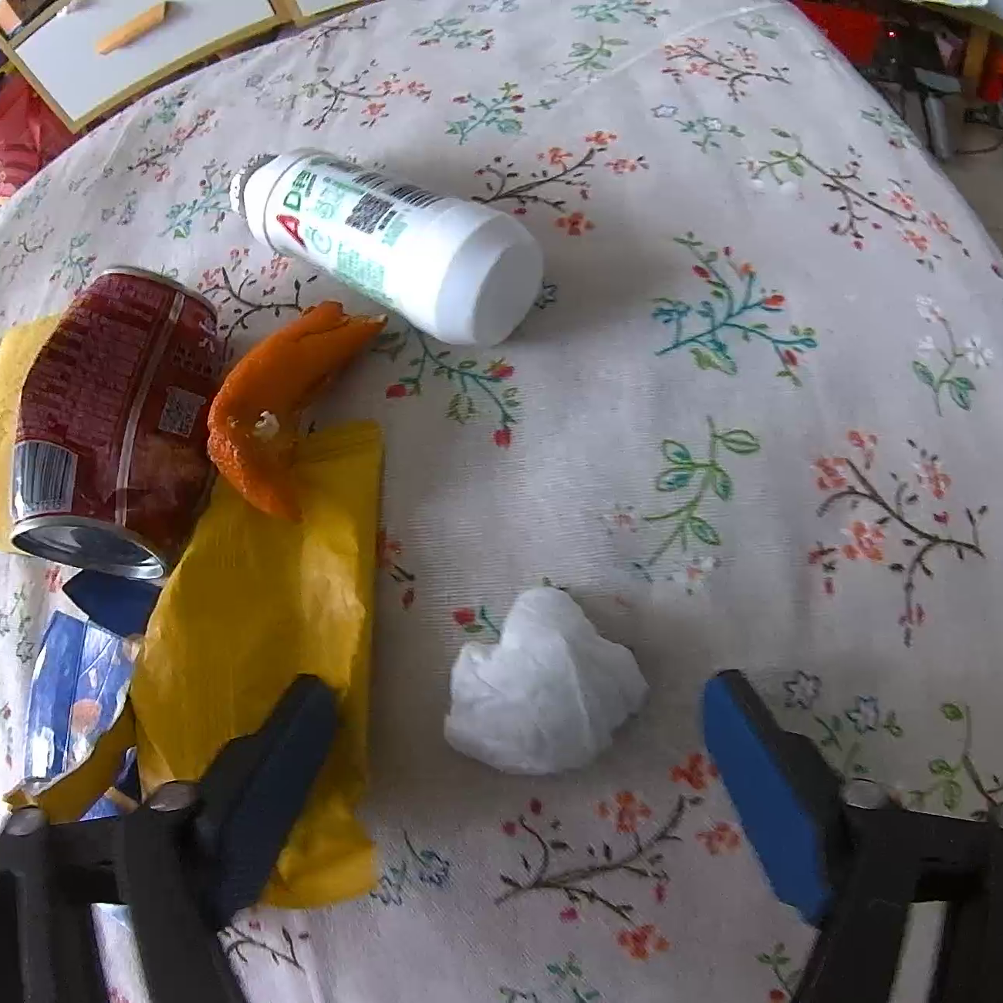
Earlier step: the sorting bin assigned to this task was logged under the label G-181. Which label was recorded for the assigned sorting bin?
The sorting bin was recorded under the label G-181.

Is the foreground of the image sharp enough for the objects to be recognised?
Yes, reasonably sharp.

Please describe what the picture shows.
A gripper with two blue-padded fingers is positioned over a table with a floral cloth, on which lie a crumpled white wad, a white bottle, a dark red can, a piece of orange peel and some yellow and blue wrappers or packaging.

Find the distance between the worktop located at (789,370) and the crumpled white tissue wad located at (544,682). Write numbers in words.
Ninety-two millimetres

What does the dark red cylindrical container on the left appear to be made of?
It appears to be made of metal.

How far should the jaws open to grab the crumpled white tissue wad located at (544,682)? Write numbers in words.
Thirty-three millimetres

